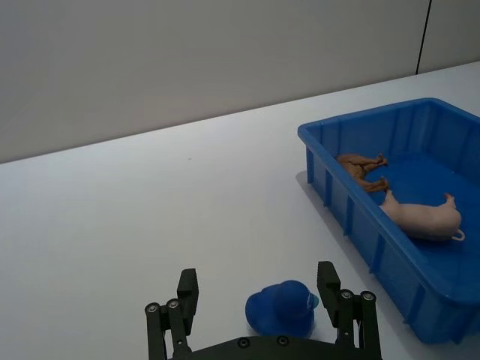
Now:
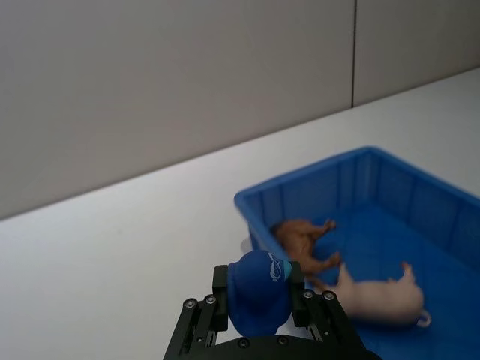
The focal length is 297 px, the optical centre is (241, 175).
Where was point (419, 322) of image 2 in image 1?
[454, 238]
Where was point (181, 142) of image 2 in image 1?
[245, 91]
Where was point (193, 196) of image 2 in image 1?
[254, 136]
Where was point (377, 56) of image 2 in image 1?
[453, 20]
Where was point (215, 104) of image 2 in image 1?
[281, 57]
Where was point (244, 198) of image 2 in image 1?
[306, 129]
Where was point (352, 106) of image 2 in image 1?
[416, 72]
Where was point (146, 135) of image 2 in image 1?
[216, 81]
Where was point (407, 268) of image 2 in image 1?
[450, 198]
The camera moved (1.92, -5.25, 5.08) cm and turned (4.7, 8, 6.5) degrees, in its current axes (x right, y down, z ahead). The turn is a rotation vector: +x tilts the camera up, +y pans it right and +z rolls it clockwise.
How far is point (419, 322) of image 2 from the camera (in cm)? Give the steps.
Same point in image 1: (454, 238)
Lens distortion: small
Without the rotation = (454, 238) rotated by (-4.7, -8, -6.5) degrees = (406, 237)
Parallax in y = 237 - 322 = -85 px
Pixels from centre = 237 - 175 = 62 px
Depth = (focal length * move down - pixels from centre * move ahead) / parallax = (297 * (-5.25) - 62 * 5.08) / (-85) = (-1559.25 - 314.96) / (-85) = -1874.21 / (-85) = 22.0 cm
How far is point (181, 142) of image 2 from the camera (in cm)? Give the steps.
Same point in image 1: (245, 91)
Lens distortion: small
Without the rotation = (245, 91) rotated by (-4.7, -8, -6.5) degrees = (196, 118)
Parallax in y = 118 - 142 = -24 px
Pixels from centre = 118 - 175 = -57 px
Depth = (focal length * move down - pixels from centre * move ahead) / parallax = (297 * (-5.25) - (-57) * 5.08) / (-24) = (-1559.25 - (-289.56)) / (-24) = -1269.69 / (-24) = 52.9 cm
